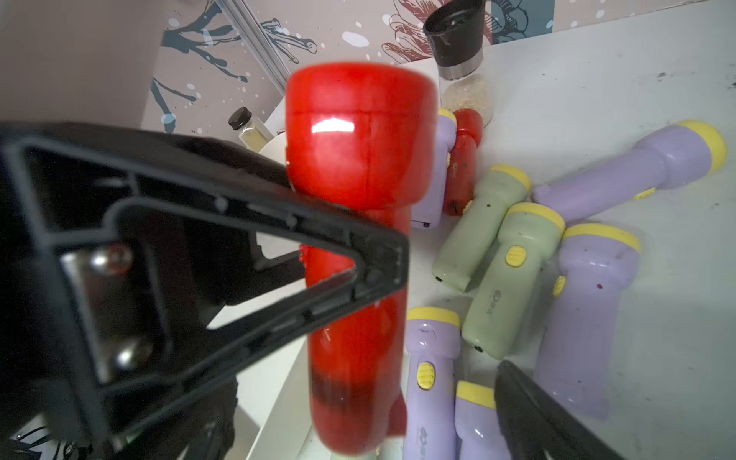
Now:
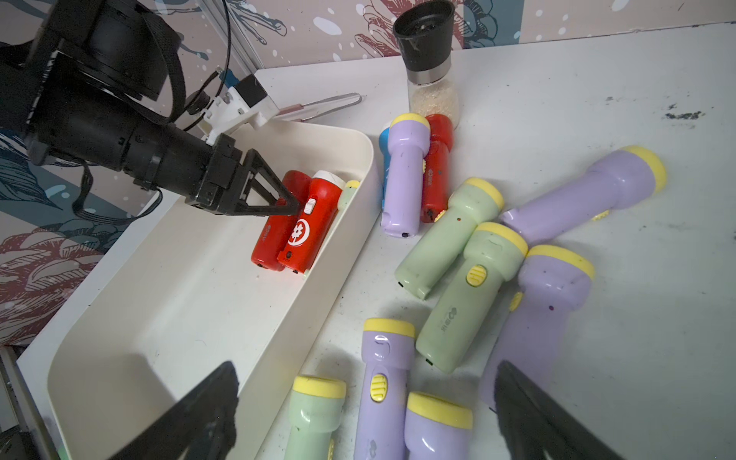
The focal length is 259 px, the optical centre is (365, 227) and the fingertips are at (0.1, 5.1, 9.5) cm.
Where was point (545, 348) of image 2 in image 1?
[599, 331]
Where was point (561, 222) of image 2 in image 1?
[601, 199]
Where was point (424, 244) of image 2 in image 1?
[455, 235]
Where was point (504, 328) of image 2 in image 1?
[551, 316]
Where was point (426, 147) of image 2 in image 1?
[452, 141]
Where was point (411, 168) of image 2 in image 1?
[436, 161]
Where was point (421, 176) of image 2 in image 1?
[445, 169]
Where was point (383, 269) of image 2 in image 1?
[419, 266]
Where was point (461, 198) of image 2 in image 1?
[487, 184]
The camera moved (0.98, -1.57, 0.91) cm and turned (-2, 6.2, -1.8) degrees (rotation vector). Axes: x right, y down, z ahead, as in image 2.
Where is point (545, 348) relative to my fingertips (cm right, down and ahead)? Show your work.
Match in image 1: (599, 331)
Lens distortion: small
Without the rotation = (599, 331) rotated by (2, -6.2, 1.8) degrees = (547, 319)
Disparity in y = 319 − 348 = -29 px
Pixels from centre = 319 − 227 = 92 px
Depth = (focal length × move down − pixels from centre × move ahead) / disparity = (259 × (-1.57) − 92 × 0.91) / (-29) = (-406.63 − 83.72) / (-29) = -490.35 / (-29) = 16.9 cm
Right of the camera ≈ 11.8 cm
Down from the camera ≈ 7.4 cm
From the fingertips = (right, down, depth) − fingertips = (11.8, 7.4, 16.9) − (0.1, 5.1, 9.5) = (11.7, 2.3, 7.4) cm
Between the fingers? no
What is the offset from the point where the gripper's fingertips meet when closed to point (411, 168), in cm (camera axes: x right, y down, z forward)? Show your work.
Match in image 1: (436, 161)
Lens distortion: small, but non-square pixels can throw off triangulation
Depth by eye ≈ 26.6 cm
Right of the camera ≈ 4.6 cm
Down from the camera ≈ -5.7 cm
From the fingertips = (right, down, depth) − fingertips = (4.6, -5.7, 26.6) − (0.1, 5.1, 9.5) = (4.5, -10.8, 17.1) cm
Between the fingers? no
